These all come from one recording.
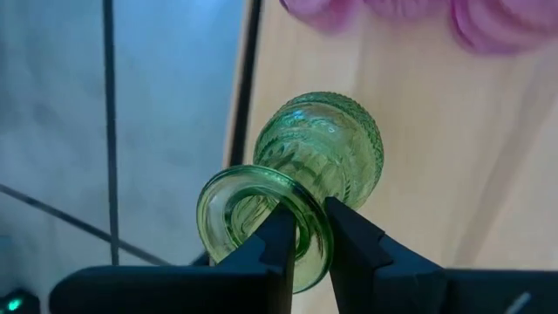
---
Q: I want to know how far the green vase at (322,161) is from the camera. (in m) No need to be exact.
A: 0.12 meters.
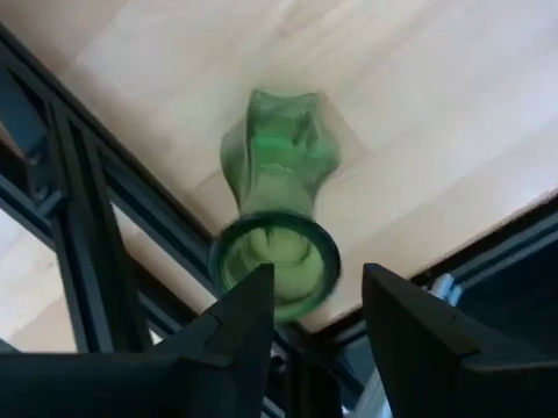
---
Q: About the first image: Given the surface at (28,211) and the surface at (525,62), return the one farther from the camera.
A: The surface at (28,211).
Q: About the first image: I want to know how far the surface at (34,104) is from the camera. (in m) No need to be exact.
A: 1.71 meters.
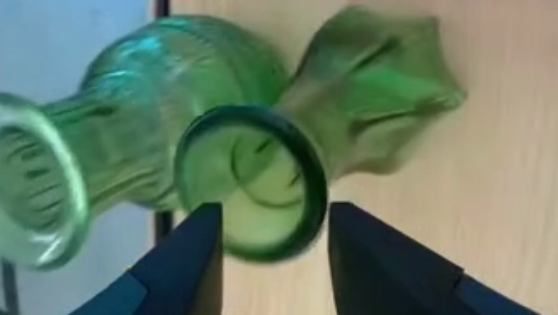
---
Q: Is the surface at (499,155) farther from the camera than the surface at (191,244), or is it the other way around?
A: The surface at (499,155).
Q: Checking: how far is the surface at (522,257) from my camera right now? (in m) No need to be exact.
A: 0.24 meters.
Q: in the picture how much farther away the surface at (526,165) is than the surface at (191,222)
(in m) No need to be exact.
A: 0.13 meters.
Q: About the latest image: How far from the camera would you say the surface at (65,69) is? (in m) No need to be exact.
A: 1.40 meters.
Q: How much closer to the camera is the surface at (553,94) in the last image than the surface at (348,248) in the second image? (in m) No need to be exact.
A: 0.05 meters.
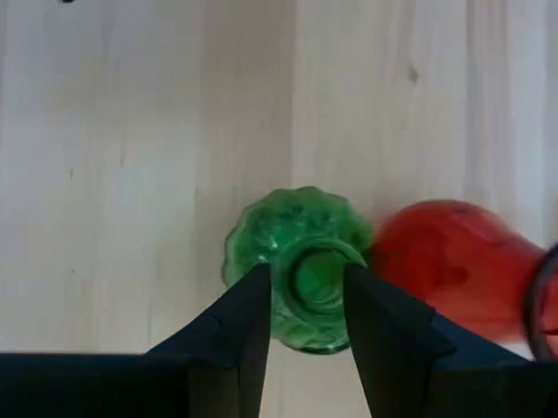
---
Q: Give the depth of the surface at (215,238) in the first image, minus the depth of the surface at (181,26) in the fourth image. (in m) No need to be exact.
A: -0.08 meters.
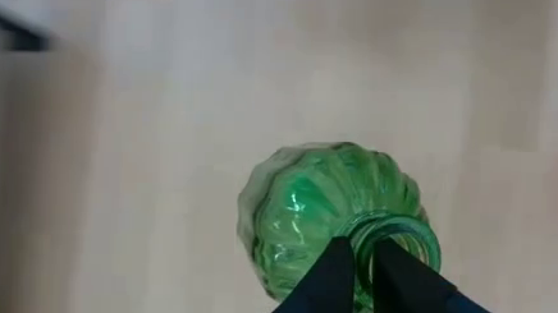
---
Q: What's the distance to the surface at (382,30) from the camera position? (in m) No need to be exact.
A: 0.26 meters.
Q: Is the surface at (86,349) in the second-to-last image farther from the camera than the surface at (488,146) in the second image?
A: No.
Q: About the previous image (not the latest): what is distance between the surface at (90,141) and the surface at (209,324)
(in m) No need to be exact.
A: 0.15 meters.
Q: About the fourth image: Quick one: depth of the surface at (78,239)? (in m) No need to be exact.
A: 0.18 meters.
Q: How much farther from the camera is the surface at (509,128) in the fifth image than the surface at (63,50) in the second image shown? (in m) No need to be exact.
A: 0.04 meters.
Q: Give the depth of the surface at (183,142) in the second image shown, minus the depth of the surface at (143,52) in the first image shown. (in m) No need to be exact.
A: -1.10 meters.
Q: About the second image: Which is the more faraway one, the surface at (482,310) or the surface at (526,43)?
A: The surface at (482,310).
